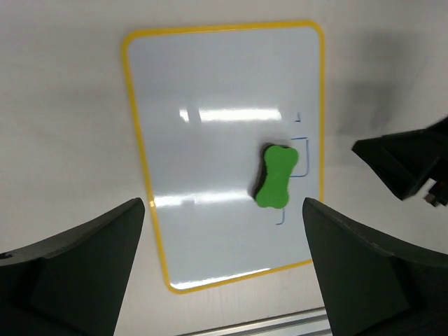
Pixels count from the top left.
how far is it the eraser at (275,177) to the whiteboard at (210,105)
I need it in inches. approximately 4.2in
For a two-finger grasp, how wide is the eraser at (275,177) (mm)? approximately 38mm
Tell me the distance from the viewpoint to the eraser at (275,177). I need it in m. approximately 0.309m
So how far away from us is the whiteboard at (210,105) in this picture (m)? approximately 0.290m
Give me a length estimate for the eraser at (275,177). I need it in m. approximately 0.073m
